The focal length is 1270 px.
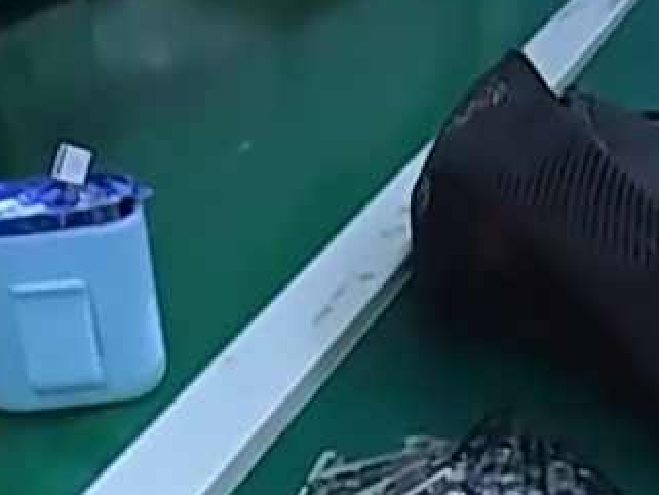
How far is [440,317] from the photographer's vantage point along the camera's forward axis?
554mm

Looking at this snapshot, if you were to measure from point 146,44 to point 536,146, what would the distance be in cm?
79.2

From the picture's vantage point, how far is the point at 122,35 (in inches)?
48.87

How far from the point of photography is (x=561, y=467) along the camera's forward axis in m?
0.438

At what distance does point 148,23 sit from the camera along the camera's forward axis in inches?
48.89

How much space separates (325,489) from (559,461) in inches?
3.25

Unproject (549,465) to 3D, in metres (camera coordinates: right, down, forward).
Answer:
(0.077, 0.077, 0.441)

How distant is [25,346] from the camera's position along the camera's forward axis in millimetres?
487

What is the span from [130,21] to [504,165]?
2.518 ft

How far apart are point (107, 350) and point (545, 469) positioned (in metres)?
0.170

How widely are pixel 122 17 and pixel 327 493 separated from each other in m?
0.849

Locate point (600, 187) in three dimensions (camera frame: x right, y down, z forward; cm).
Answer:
(9.9, -2.2, 46.2)

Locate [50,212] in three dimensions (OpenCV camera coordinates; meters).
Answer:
(-0.099, -0.012, 0.483)

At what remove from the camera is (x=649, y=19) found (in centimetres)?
93.6

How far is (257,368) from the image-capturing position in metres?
0.517

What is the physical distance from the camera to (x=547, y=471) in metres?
0.439

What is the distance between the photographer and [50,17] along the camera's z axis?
1.087 metres
